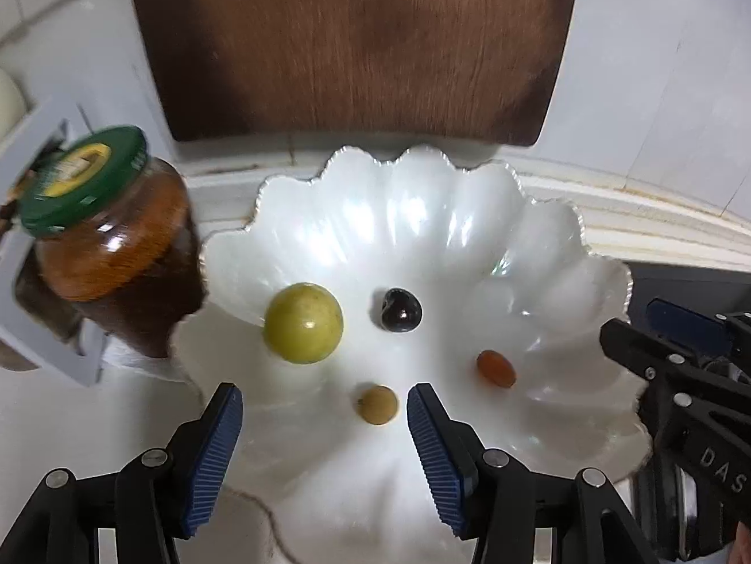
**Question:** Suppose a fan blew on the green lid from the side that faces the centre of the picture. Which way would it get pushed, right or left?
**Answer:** Left.

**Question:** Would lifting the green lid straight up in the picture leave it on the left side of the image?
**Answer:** Yes.

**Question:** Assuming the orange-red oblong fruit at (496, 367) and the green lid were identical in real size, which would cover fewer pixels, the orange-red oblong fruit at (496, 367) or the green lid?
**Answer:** The orange-red oblong fruit.

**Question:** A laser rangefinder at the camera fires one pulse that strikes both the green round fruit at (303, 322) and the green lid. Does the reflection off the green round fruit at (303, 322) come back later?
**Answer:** Yes.

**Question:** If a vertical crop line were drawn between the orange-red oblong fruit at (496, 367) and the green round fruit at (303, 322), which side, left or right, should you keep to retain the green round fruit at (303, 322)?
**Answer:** Left.

